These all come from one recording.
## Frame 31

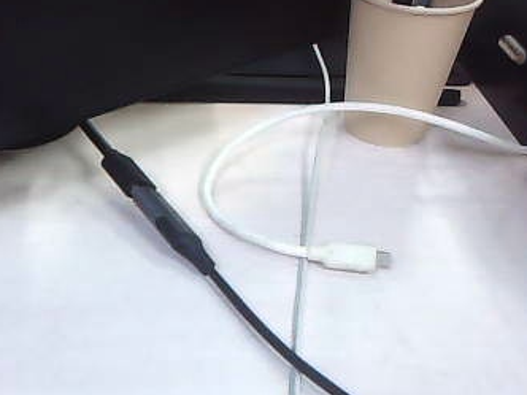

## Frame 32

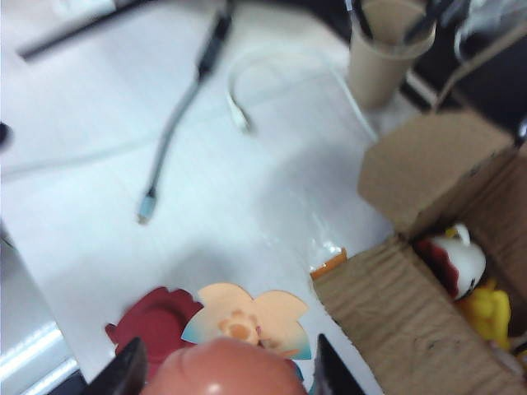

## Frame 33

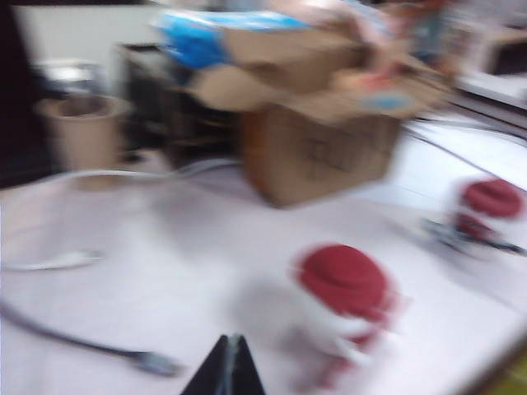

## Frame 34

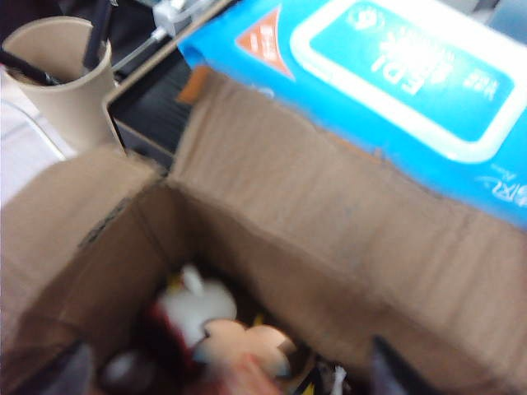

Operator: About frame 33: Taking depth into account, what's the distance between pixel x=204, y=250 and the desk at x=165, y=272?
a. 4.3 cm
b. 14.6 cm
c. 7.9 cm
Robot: a
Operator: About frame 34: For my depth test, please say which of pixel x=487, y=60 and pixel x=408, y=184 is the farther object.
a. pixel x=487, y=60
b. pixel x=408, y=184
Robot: a
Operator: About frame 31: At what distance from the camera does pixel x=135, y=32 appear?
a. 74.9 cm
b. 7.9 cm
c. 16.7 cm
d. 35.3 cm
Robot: d
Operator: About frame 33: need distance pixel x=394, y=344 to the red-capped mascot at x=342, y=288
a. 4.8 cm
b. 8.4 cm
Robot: b
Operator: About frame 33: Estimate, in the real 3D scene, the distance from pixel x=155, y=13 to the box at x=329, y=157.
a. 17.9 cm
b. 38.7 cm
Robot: b
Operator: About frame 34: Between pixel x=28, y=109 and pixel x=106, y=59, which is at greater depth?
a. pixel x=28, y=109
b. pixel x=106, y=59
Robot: a
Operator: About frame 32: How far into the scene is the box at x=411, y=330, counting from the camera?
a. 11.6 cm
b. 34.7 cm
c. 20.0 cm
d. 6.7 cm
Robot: c
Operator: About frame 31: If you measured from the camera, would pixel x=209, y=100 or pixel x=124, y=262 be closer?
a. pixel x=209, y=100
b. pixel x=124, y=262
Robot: b
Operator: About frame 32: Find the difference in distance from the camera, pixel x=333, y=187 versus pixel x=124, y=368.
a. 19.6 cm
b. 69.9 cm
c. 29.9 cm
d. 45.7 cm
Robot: c
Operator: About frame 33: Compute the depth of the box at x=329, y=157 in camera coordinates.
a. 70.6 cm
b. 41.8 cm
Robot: b
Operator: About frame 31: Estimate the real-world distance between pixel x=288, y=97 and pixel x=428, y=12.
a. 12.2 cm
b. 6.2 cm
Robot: a
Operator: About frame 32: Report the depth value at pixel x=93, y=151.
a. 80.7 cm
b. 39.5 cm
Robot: b
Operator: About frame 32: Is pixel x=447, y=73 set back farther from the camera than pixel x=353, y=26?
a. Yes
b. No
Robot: a
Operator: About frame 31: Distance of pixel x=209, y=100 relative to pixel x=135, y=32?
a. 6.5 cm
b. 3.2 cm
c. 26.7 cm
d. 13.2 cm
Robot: d
